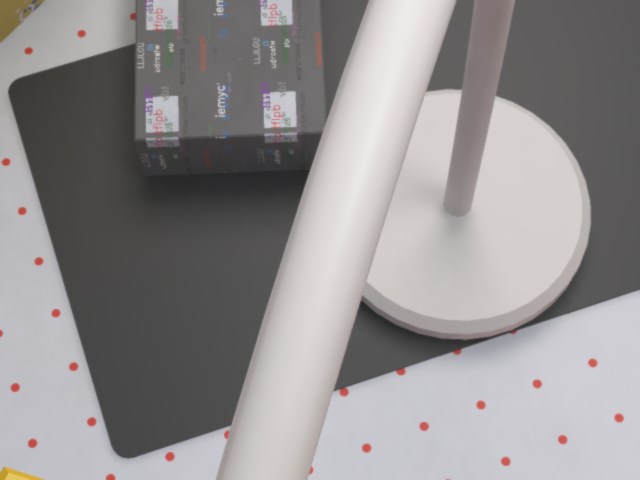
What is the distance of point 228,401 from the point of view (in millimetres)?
690

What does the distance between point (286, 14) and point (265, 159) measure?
74 millimetres

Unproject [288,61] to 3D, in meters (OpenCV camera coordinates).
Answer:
(-0.016, -0.088, 0.714)

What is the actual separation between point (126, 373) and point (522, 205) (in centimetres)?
20.9

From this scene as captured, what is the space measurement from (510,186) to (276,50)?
0.13 meters

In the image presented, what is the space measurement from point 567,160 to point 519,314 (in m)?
0.09

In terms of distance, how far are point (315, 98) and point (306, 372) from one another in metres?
0.49

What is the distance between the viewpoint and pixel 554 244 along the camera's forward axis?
70.1 centimetres

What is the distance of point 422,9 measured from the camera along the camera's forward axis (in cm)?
24.3

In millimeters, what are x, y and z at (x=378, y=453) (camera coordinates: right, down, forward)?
(28, 101, 682)

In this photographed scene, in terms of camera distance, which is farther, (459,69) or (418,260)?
(459,69)

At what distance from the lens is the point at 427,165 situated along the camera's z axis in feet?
2.35

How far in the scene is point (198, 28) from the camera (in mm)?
722

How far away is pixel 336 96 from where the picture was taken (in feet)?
0.79

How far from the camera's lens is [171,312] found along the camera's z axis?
27.86 inches

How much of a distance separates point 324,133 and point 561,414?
475 millimetres

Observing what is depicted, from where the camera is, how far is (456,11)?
0.77 m

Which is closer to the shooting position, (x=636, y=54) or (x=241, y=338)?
(x=241, y=338)

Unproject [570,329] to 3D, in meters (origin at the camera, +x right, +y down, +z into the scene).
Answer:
(0.122, 0.044, 0.705)

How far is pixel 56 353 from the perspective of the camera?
70.2 centimetres
